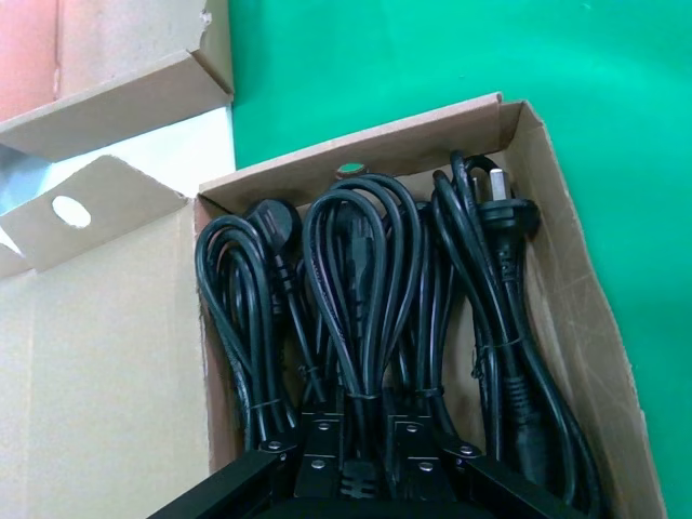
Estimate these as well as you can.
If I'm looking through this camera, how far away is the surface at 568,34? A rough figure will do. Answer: 10 inches
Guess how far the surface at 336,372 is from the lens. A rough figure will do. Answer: 9 inches
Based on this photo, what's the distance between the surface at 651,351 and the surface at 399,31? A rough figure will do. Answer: 9 inches
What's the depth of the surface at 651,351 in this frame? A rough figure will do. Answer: 8 inches
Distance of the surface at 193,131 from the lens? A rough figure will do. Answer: 12 inches
